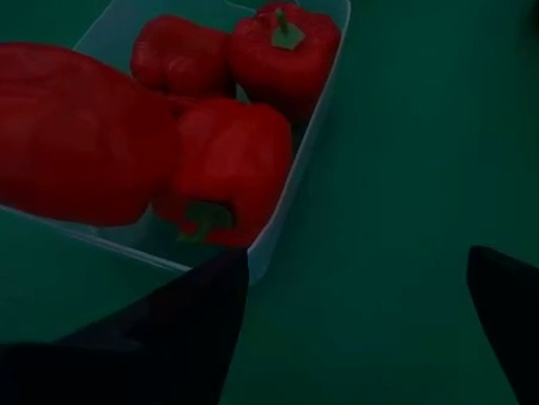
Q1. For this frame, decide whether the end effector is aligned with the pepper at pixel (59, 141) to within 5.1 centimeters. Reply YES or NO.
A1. NO

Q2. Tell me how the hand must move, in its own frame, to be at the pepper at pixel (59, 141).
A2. left by 11.7 centimeters, up by 2.4 centimeters, forward by 5.5 centimeters

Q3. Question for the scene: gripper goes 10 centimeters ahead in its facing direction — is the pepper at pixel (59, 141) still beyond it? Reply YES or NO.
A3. NO

